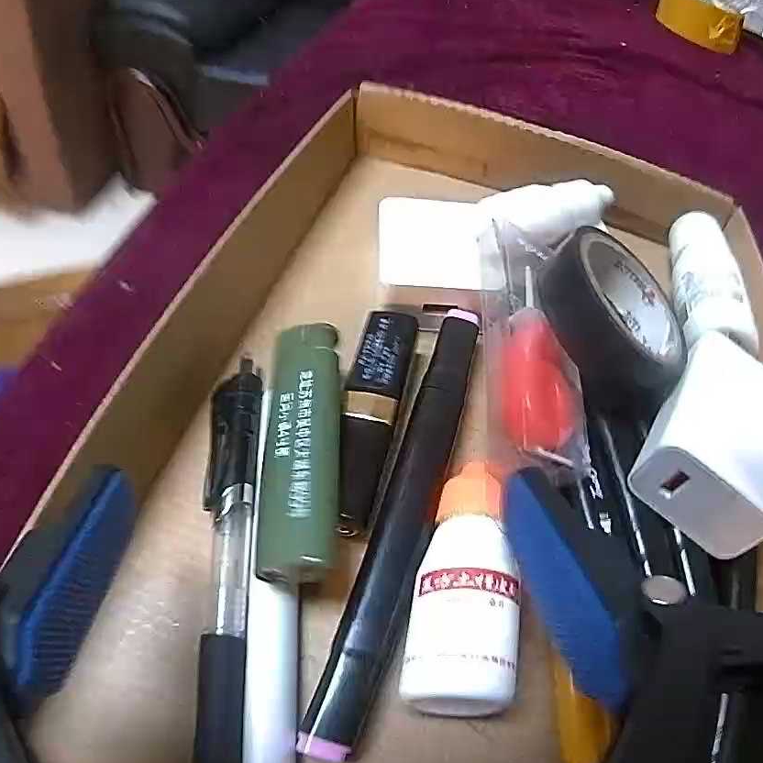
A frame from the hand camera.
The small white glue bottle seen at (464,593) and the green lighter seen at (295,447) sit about 6 centimeters from each other.
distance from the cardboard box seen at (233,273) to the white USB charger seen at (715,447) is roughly 16 centimeters
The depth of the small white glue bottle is 11 centimeters.
